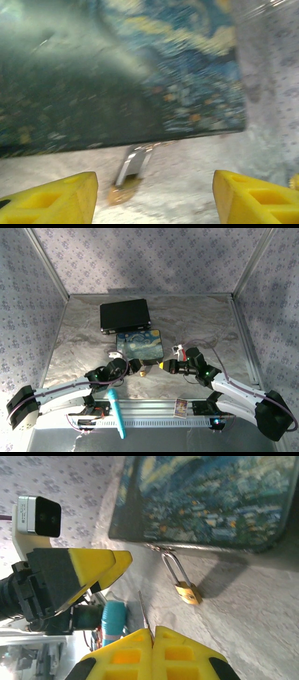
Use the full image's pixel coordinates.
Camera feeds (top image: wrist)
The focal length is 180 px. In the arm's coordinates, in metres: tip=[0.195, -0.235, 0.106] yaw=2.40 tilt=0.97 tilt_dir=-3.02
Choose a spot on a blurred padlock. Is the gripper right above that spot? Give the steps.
Blurred padlock: at (124, 190)
Where the gripper would land: (81, 170)
Error right in the image: about 0.029 m
Error up in the image: about -0.017 m
Image right, in the arm's axes = (cos(yaw), sin(yaw)) = (cos(2.40), sin(2.40)) = (-0.737, 0.675)
Image up, in the arm's axes = (-sin(yaw), cos(yaw)) = (-0.675, -0.737)
Move = error right * image right + error up * image up = 0.029 * (-0.737, 0.675) + (-0.017) * (-0.675, -0.737) = (-0.010, 0.032) m
New position = tip + move = (0.195, -0.235) + (-0.010, 0.032) = (0.185, -0.203) m
Distance to move = sqrt((-0.010)^2 + 0.032^2) = 0.034 m
Lined up (within 0.02 m)? 0.034 >= 0.02, so no
